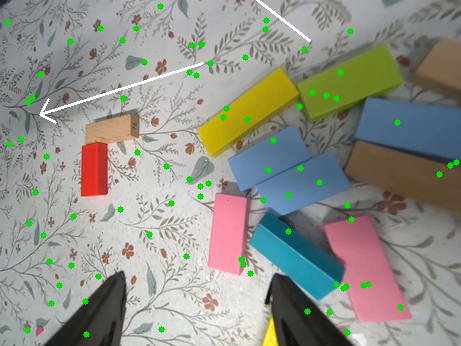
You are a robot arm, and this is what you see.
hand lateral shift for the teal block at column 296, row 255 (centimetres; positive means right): 6.5
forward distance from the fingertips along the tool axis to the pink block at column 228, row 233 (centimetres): 7.9
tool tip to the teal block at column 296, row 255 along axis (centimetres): 4.6
